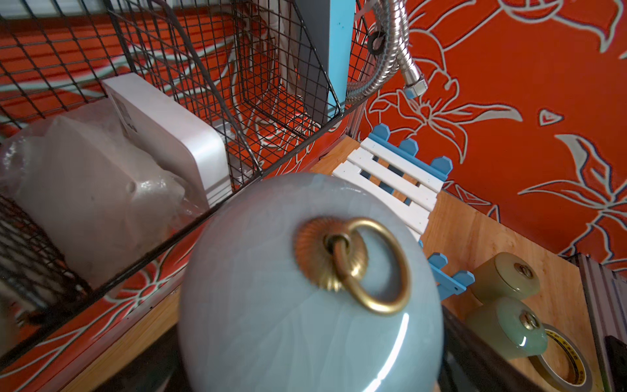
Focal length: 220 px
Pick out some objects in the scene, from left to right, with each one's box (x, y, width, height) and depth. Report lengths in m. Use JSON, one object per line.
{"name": "clear plastic bag", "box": [0, 99, 203, 189], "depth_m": 0.120}
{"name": "white box", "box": [103, 73, 129, 134], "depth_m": 0.133}
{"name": "light blue box", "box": [295, 0, 61, 125], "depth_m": 0.185}
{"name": "metal flexible hose", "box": [346, 0, 80, 103], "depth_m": 0.192}
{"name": "small green ceramic jar", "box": [466, 297, 82, 63], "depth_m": 0.351}
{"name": "small green ceramic jar", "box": [470, 252, 70, 52], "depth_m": 0.412}

